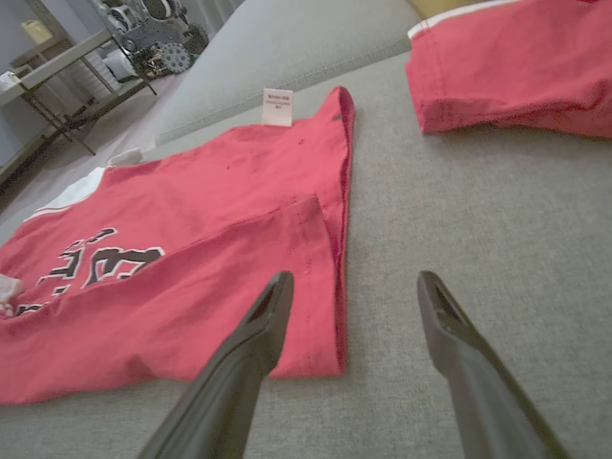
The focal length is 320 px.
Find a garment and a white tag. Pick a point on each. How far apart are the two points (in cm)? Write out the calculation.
Garment: at (168, 266), depth ≈ 18.9 cm
White tag: at (278, 97), depth ≈ 28.0 cm
Difference across the image ≈ 15.4 cm
Depth difference = 28.0 − 18.9 = 9.1 cm
Distance = √(difference across the image² + depth difference²) = √(15.4² + 9.1²) = 17.9 cm
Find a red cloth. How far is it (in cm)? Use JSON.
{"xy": [579, 67], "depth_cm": 15.9}
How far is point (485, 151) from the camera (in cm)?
19.2
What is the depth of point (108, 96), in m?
2.67
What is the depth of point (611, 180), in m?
0.16
